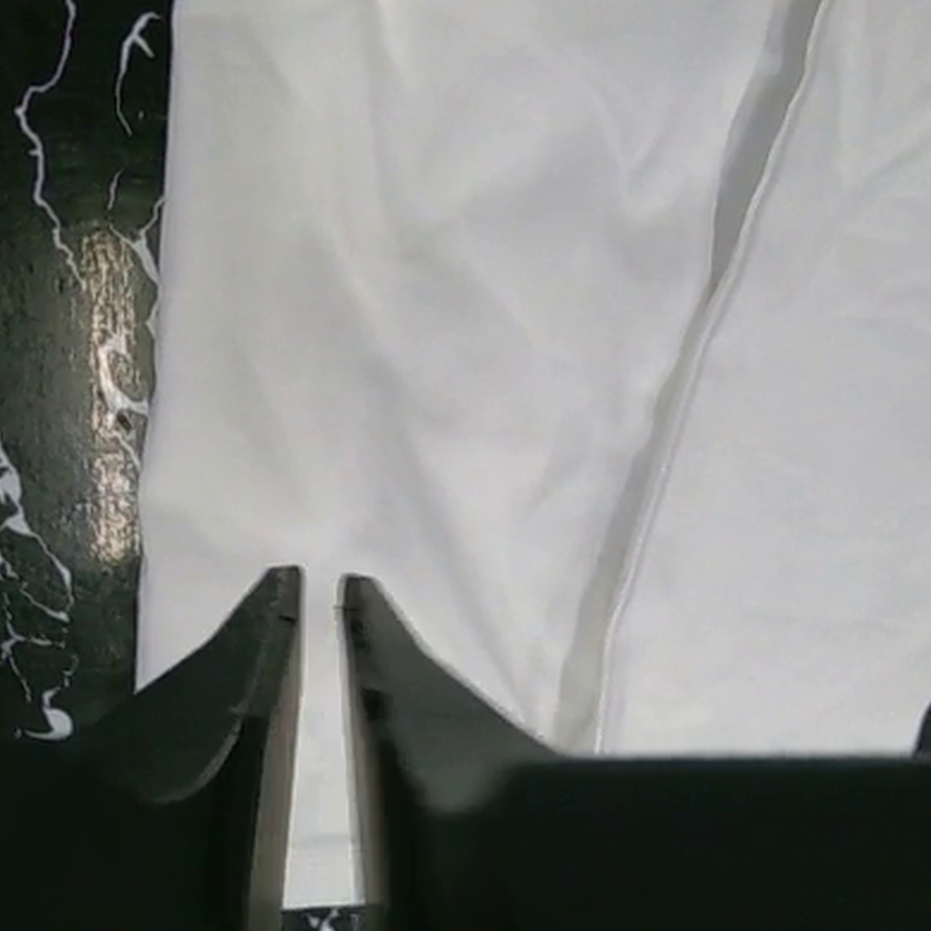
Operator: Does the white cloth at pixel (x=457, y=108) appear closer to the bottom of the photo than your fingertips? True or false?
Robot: False
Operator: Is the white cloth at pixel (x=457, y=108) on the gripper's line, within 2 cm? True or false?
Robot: False
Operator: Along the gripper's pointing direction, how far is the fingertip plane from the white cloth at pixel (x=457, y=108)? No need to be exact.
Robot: 13 cm
